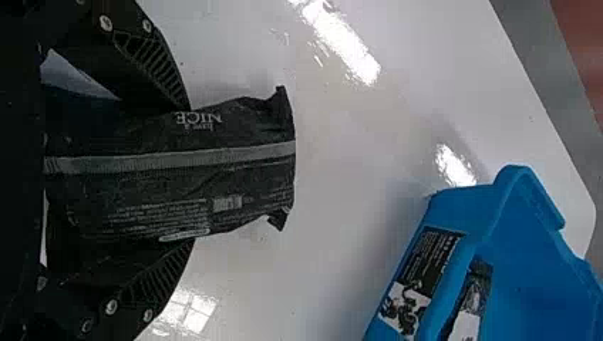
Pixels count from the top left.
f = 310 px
Hey, which is nearer the camera, the printed sticker @ (418,277) or the point at (196,314)? Tell me briefly.
=> Closer: the point at (196,314)
please estimate depth for the point at (208,222)
Tell me briefly.
=> About 14.3 cm from the camera.
How far back from the lens is the point at (211,93)? Tell me briefly.
=> It's roughly 18.5 cm from the lens.
Who's closer to the camera, the point at (380,300) or the point at (501,320)? Tell me briefly.
=> The point at (380,300) is nearer.
Estimate the true distance between the point at (208,222) and the printed sticker @ (418,277). Tell me briefly.
=> Roughly 18.3 cm in a straight line.
Say the depth of the point at (576,112). Tell me briefly.
=> The camera is 231.8 cm from the point at (576,112).
I'd like to know the distance between the point at (501,320) and the point at (380,300). Tell me briefly.
=> I get 23.5 cm.
